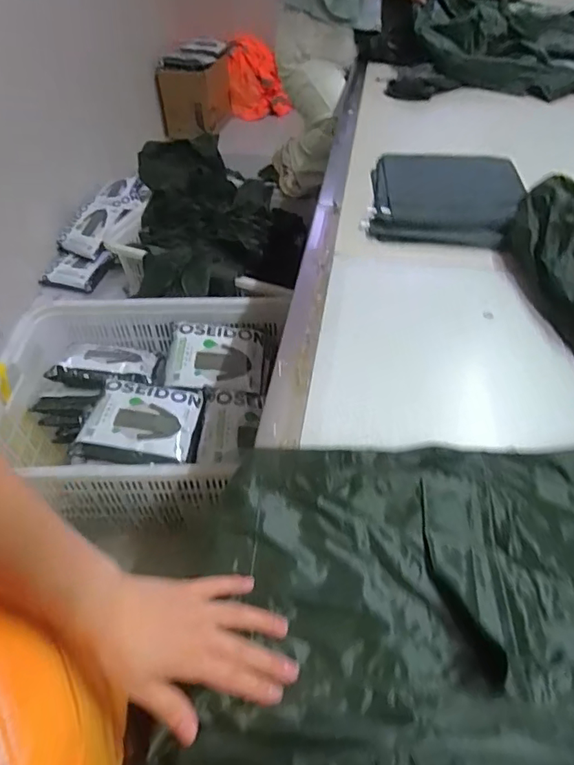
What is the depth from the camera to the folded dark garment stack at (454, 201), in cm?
93.7
